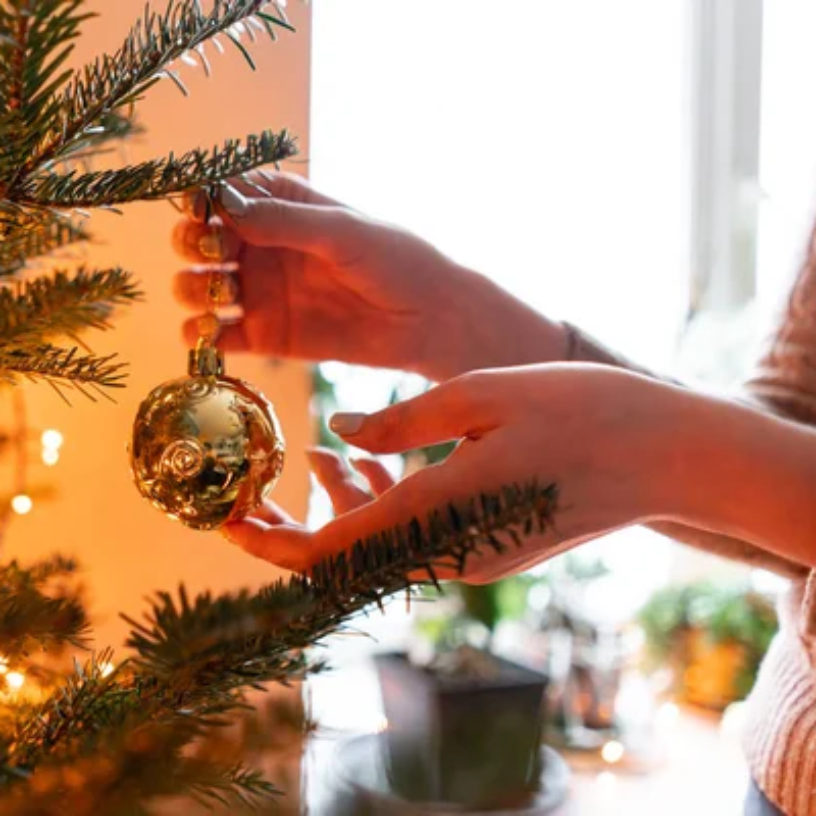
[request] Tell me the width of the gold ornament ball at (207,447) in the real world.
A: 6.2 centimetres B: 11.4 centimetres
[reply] A
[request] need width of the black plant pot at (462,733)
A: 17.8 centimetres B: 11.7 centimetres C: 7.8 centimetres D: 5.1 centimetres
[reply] B
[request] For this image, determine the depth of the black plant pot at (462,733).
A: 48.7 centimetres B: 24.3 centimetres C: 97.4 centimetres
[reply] C
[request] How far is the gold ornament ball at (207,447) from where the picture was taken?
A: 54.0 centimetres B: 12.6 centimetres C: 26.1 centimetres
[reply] A
